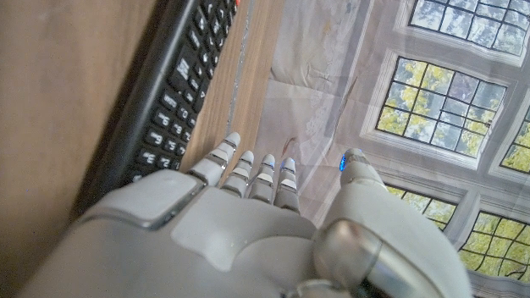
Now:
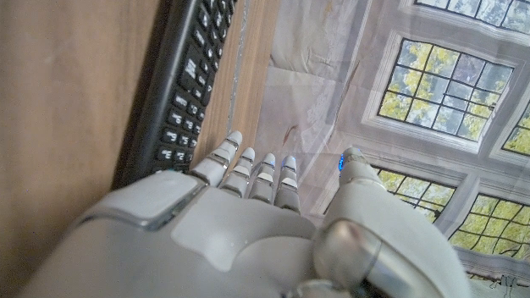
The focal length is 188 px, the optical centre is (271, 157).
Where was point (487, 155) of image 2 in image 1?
[486, 171]
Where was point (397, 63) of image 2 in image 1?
[393, 80]
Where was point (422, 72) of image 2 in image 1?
[419, 88]
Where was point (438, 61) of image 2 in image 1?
[433, 78]
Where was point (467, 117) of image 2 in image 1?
[465, 133]
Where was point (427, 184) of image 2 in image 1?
[428, 200]
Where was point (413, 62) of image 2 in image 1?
[409, 79]
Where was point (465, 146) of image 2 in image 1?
[464, 162]
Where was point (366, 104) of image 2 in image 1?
[364, 118]
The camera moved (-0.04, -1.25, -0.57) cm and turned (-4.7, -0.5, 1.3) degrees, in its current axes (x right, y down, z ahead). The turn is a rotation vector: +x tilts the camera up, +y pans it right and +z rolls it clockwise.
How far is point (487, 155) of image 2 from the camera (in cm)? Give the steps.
In image 1: (486, 171)
Lens distortion: small
Without the rotation = (486, 171) rotated by (4.7, 0.5, -1.3) degrees = (490, 151)
Shift in y = 151 - 155 = -4 px, too small to triangulate
Estimated depth: about 47.7 cm
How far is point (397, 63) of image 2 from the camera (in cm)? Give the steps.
In image 1: (393, 80)
Lens distortion: small, but non-square pixels can throw off triangulation
Estimated depth: about 44.0 cm
